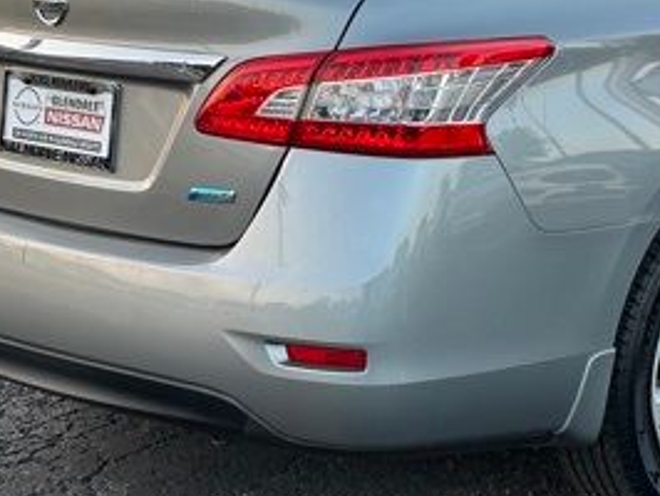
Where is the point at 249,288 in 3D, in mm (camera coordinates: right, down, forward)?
(-144, 73, 3025)

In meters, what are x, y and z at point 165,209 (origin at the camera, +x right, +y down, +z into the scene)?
(-0.31, -0.07, 3.15)

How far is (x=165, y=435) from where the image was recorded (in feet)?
13.8

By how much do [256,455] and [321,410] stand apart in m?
1.05

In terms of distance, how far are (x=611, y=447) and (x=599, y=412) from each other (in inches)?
5.8

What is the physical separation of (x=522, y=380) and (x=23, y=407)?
170 centimetres

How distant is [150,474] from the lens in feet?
13.1

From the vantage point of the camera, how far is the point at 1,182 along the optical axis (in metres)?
3.41

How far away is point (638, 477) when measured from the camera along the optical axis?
3481mm

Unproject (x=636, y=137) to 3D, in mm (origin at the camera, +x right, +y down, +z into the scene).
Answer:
(612, -219, 3256)

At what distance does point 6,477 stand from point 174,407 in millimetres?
936

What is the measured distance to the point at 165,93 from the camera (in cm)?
313

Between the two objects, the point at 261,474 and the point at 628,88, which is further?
the point at 261,474

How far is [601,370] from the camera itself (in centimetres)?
328

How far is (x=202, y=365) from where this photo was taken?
3.09 meters

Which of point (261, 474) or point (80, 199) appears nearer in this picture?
point (80, 199)

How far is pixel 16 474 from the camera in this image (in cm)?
399

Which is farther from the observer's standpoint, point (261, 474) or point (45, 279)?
point (261, 474)

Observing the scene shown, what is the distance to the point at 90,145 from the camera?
326cm

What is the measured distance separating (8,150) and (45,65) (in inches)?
8.1

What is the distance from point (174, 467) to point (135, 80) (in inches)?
47.1
